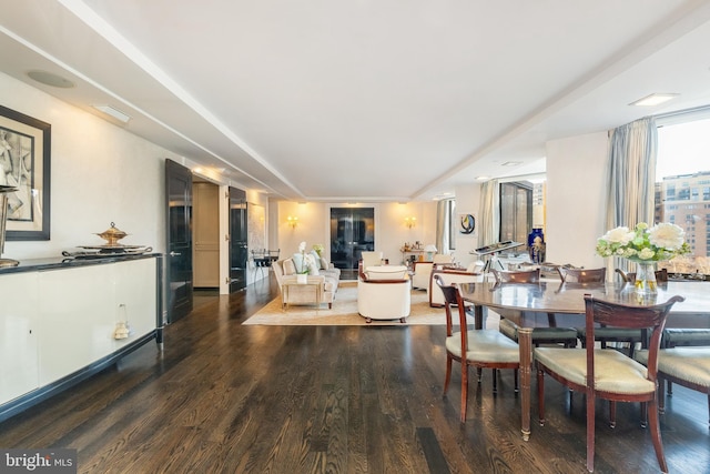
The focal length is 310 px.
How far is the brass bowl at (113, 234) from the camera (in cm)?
323.8
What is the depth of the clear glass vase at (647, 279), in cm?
234.6
